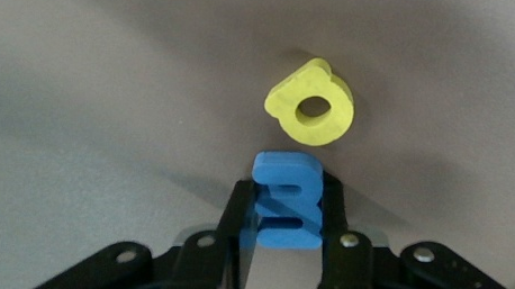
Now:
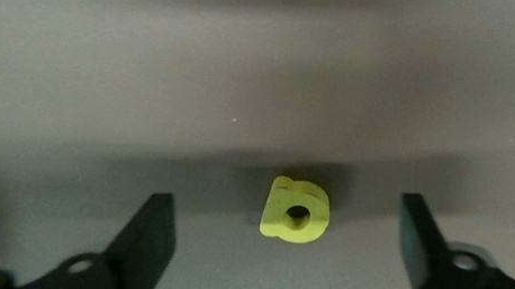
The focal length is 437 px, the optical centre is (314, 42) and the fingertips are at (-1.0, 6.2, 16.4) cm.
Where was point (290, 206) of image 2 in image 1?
[316, 95]
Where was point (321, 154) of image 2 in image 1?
[373, 57]
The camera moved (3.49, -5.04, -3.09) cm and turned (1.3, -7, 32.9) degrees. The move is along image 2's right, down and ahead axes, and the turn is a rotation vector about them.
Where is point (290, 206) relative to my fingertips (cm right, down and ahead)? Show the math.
Match in image 1: (316, 95)
Lens distortion: small
Without the rotation = (316, 95) rotated by (-1.3, 7, -32.9) degrees = (399, 80)
Parallax in y = 80 - 206 = -126 px
Pixels from centre = 80 - 42 = 38 px
Depth = (focal length * move down - pixels from centre * move ahead) / parallax = (437 * (-5.04) - 38 * (-3.09)) / (-126) = (-2202.48 - (-117.42)) / (-126) = -2085.06 / (-126) = 16.5 cm
Right of the camera = (x - centre x) * depth / focal length = (290 - 314) * 16.5 / 437 = -0.9 cm
Down from the camera = (y - centre y) * depth / focal length = (206 - 42) * 16.5 / 437 = 6.2 cm
Offset = (right, down, depth) - fingertips = (-0.9, 6.2, 16.5) - (-1.0, 6.2, 16.4) = (0.1, 0.0, 0.1) cm
Between the fingers? yes
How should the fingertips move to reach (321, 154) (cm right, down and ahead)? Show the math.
Match in image 1: (373, 57)
Lens distortion: small
Without the rotation = (373, 57) rotated by (-1.3, 7, -32.9) degrees = (427, 16)
Parallax in y = 16 - 154 = -138 px
Pixels from centre = 16 - 42 = -26 px
Depth = (focal length * move down - pixels from centre * move ahead) / parallax = (437 * (-5.04) - (-26) * (-3.09)) / (-138) = (-2202.48 - 80.34) / (-138) = -2282.82 / (-138) = 16.5 cm
Right of the camera = (x - centre x) * depth / focal length = (321 - 314) * 16.5 / 437 = 0.3 cm
Down from the camera = (y - centre y) * depth / focal length = (154 - 42) * 16.5 / 437 = 4.2 cm
Offset = (right, down, depth) - fingertips = (0.3, 4.2, 16.5) - (-1.0, 6.2, 16.4) = (1.3, -2.0, 0.1) cm
Between the fingers? no
